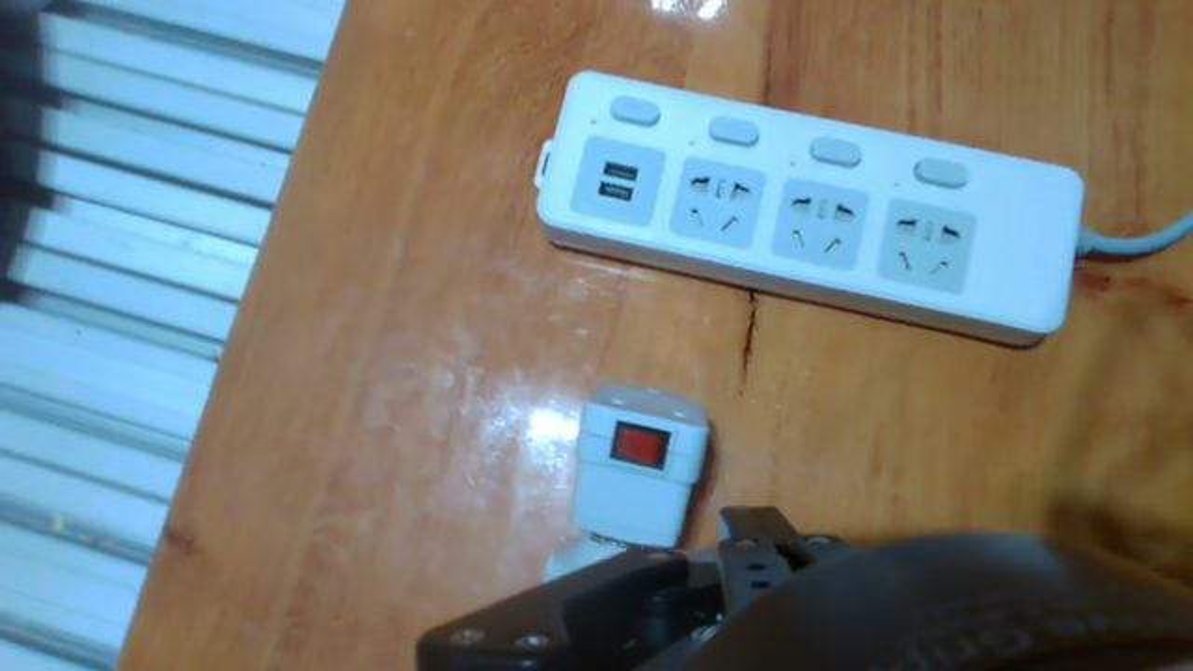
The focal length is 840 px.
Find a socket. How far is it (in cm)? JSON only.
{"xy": [714, 215], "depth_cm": 34.3}
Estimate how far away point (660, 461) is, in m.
0.281
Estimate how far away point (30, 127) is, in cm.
39.8
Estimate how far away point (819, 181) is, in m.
0.343
